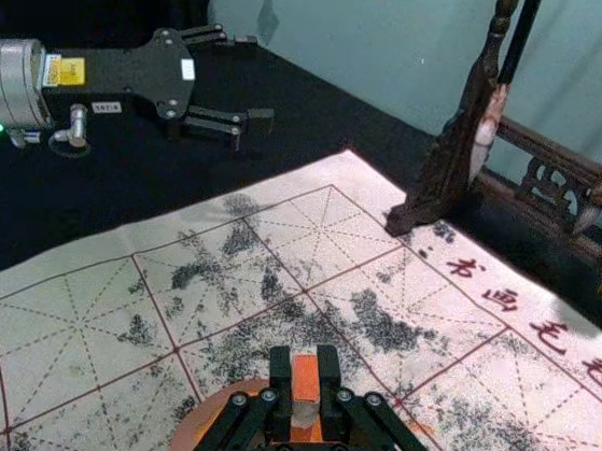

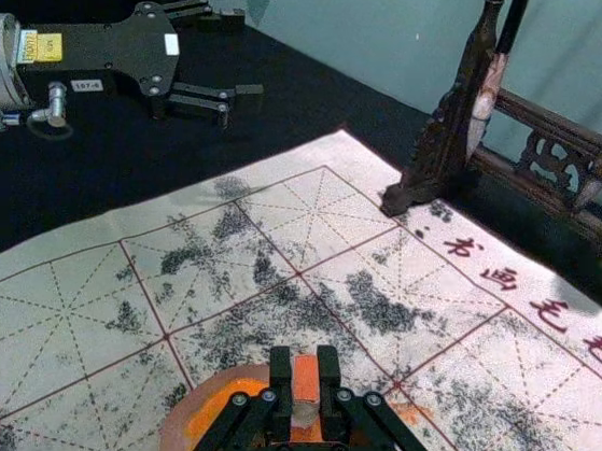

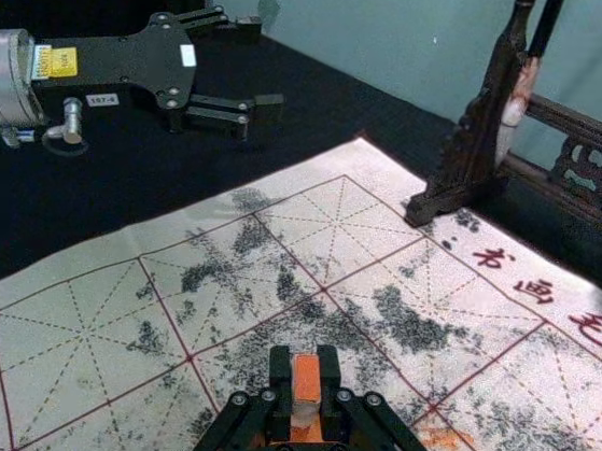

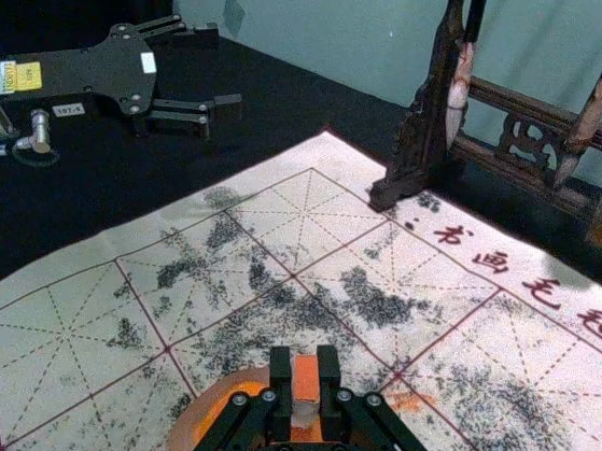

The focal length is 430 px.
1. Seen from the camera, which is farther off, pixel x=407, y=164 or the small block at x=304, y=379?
Pixel x=407, y=164
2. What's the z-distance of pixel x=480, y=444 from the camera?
Around 21.3 centimetres
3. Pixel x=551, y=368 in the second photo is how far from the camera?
Around 24.8 centimetres
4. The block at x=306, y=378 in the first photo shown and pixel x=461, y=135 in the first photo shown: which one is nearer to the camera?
The block at x=306, y=378 in the first photo shown
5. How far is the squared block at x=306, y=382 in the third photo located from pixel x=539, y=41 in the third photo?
Around 22.5 centimetres
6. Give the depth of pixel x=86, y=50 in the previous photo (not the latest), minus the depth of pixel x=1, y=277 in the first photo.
-5.4 centimetres
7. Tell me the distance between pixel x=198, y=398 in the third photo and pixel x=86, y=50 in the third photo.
Around 21.7 centimetres
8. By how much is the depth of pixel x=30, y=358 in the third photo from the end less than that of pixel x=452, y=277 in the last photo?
5.3 centimetres
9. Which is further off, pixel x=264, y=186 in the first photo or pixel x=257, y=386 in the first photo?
Pixel x=264, y=186 in the first photo
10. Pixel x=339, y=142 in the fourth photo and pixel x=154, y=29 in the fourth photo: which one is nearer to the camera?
Pixel x=154, y=29 in the fourth photo
